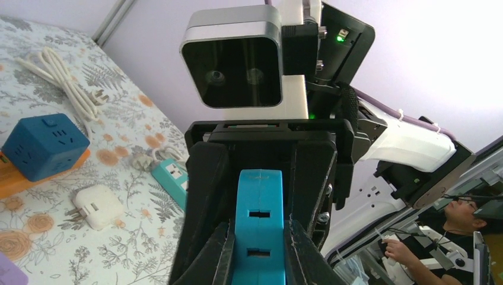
- Estimate the position of the dark blue cube socket with respect to the gripper's fingertips: three numbers x, y, z in inches, camera axes x right, y down, z forward.
= (-9.8, -1.2, 8.3)
- In inches, what are the coordinates of the plug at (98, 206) in a camera-aligned frame (x right, y down, z forward) whose origin is the gripper's fingertip point?
= (-9.3, 2.5, 11.6)
